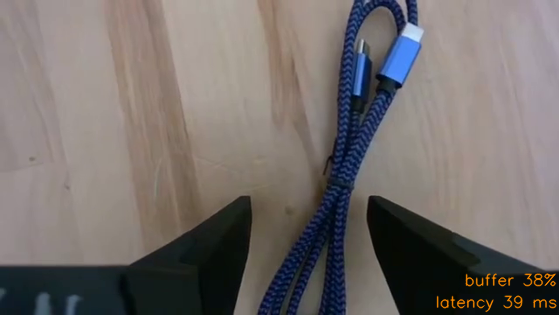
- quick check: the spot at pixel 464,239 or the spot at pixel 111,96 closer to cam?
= spot at pixel 464,239
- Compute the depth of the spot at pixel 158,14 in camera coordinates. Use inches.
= 4.2
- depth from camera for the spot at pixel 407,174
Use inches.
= 4.5
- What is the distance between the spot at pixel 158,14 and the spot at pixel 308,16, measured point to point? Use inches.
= 2.3
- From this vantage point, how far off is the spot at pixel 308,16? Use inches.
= 4.3
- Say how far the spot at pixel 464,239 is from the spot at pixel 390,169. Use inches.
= 1.9
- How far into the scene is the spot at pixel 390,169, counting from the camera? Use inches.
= 4.4
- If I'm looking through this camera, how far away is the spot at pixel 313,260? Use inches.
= 3.9
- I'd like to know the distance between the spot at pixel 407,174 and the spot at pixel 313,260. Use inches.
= 2.0
